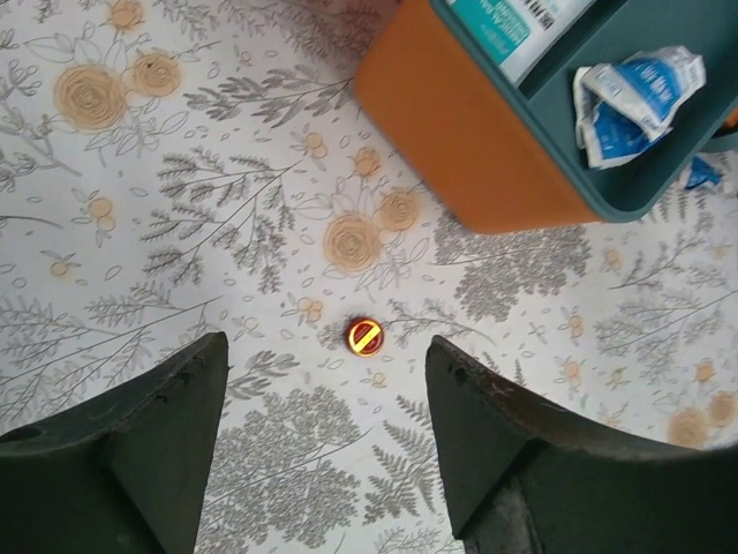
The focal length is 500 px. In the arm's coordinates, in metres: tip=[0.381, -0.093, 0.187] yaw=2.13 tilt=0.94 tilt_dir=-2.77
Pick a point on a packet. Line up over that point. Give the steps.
Packet: pixel (646, 85)
Where the gripper would land: (256, 323)
Gap right in the image ~ 0.177 m
Gap up in the image ~ 0.122 m
Image right, in the arm's axes = (cos(yaw), sin(yaw)) = (cos(2.13), sin(2.13)) = (-0.531, 0.848)
Image up, in the arm's axes = (-sin(yaw), cos(yaw)) = (-0.848, -0.531)
Move = gap right * image right + gap up * image up = 0.177 * (-0.531, 0.848) + 0.122 * (-0.848, -0.531) = (-0.197, 0.085) m
Target = tip + move = (0.381, -0.093) + (-0.197, 0.085) = (0.184, -0.008) m
Distance to move = sqrt((-0.197)**2 + 0.085**2) = 0.215 m
Lined up already (within 0.02 m)? 0.215 >= 0.02, so no
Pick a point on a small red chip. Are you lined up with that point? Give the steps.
Small red chip: pixel (363, 335)
Where the gripper would land: (256, 323)
Gap right in the image ~ 0.070 m
Gap up in the image ~ -0.007 m
Image right, in the arm's axes = (cos(yaw), sin(yaw)) = (cos(2.13), sin(2.13)) = (-0.531, 0.848)
Image up, in the arm's axes = (-sin(yaw), cos(yaw)) = (-0.848, -0.531)
Move = gap right * image right + gap up * image up = 0.070 * (-0.531, 0.848) + (-0.007) * (-0.848, -0.531) = (-0.031, 0.063) m
Target = tip + move = (0.381, -0.093) + (-0.031, 0.063) = (0.350, -0.030) m
Distance to move = sqrt((-0.031)**2 + 0.063**2) = 0.070 m
Lined up (within 0.02 m)? 0.070 >= 0.02, so no
